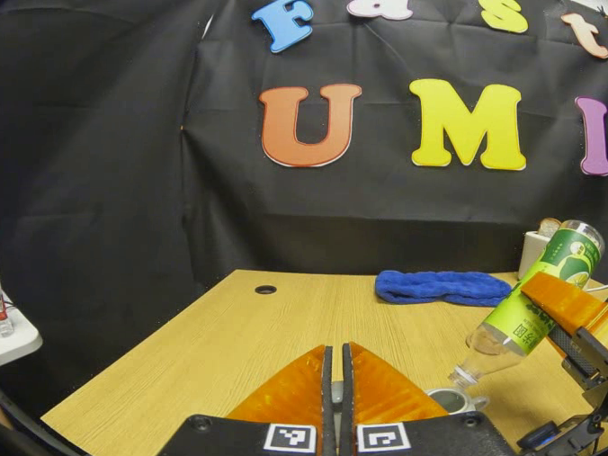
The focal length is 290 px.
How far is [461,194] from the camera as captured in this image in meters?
0.67

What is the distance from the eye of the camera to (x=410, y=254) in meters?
0.73

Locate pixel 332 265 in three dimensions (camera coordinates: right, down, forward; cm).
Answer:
(7.9, 12.1, 79.8)

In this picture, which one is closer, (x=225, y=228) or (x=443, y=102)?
(x=443, y=102)

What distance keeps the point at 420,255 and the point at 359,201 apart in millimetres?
237

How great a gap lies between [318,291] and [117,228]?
587 millimetres

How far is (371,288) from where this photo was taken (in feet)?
2.21

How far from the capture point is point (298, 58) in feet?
2.63

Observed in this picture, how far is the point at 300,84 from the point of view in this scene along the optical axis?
2.627 feet

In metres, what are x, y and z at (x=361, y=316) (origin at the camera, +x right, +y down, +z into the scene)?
(0.109, 0.197, 0.530)

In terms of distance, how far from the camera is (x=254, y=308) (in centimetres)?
56.9

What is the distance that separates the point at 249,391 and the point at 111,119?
82.7 cm

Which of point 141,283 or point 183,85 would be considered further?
point 183,85

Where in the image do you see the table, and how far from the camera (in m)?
(227,340), 0.434 m

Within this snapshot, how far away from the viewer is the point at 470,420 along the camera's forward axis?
56 millimetres

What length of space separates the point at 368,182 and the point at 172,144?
628mm

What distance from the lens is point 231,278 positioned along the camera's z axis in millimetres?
753
